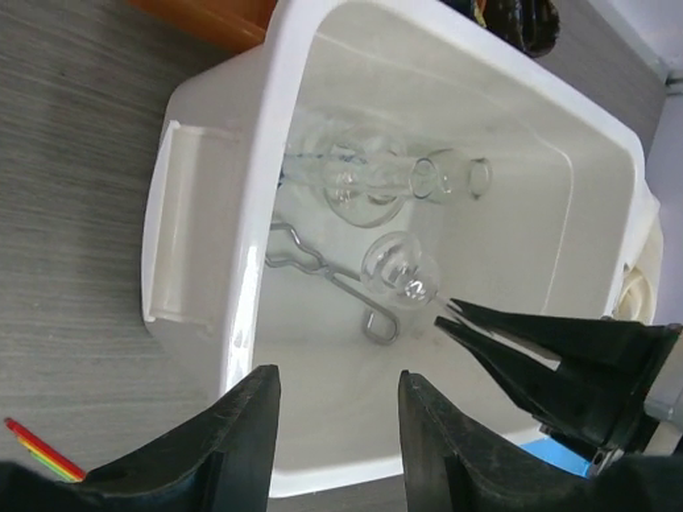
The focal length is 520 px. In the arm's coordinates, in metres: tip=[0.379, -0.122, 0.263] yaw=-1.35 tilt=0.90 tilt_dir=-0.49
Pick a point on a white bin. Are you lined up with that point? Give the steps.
White bin: pixel (542, 244)
Where the gripper would land if it went straight down: (223, 325)
Offset right in the image ~ 0.321 m
Offset up in the image ~ 0.010 m
Image right, in the arm's axes = (cos(yaw), sin(yaw)) = (cos(-1.35), sin(-1.35)) = (0.219, -0.976)
Image up, in the arm's axes = (-sin(yaw), cos(yaw)) = (0.976, 0.219)
Move = offset right * image right + offset up * image up = 0.321 * (0.219, -0.976) + 0.010 * (0.976, 0.219) = (0.080, -0.311) m
New position = tip + move = (0.379, -0.122) + (0.080, -0.311) = (0.459, -0.433) m
Length of the move = sqrt(0.080**2 + (-0.311)**2) = 0.321 m
Lined up (within 0.02 m)? 0.321 >= 0.02, so no
